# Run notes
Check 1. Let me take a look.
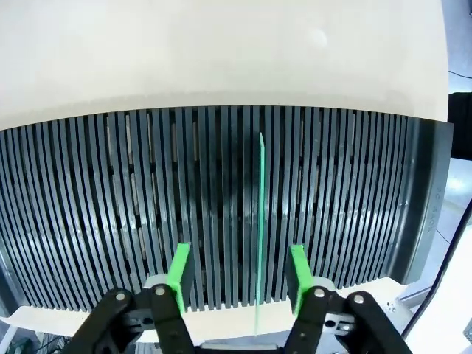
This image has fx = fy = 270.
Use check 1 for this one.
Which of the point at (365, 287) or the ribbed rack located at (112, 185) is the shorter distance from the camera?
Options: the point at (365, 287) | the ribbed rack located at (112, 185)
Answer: the ribbed rack located at (112, 185)
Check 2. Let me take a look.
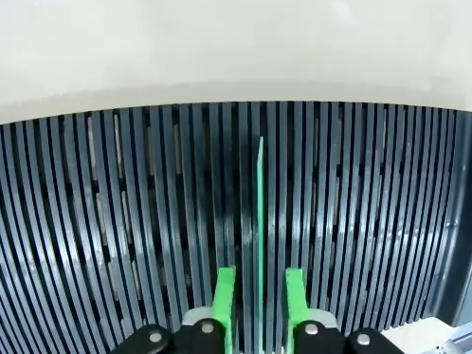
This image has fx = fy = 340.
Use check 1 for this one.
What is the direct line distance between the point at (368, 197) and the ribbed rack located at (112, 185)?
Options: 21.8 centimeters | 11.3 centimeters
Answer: 21.8 centimeters
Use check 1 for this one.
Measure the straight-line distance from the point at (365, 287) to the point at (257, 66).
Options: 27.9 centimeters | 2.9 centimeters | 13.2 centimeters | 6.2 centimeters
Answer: 27.9 centimeters
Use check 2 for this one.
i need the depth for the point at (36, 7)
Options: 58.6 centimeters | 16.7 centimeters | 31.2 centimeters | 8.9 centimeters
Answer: 16.7 centimeters
